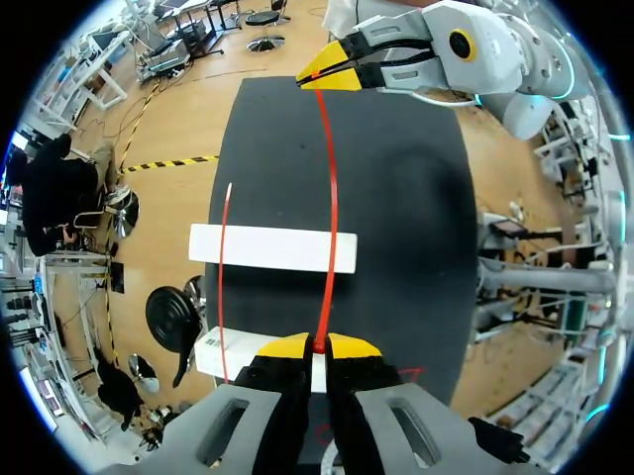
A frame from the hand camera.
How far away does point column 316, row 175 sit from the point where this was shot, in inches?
About 17.4 in.
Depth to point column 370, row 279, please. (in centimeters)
About 44.1 cm.
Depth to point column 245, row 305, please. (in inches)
About 16.3 in.
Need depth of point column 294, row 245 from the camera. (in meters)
About 0.320 m.
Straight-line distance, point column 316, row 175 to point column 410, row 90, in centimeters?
About 32.3 cm.
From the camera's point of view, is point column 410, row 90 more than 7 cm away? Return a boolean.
True
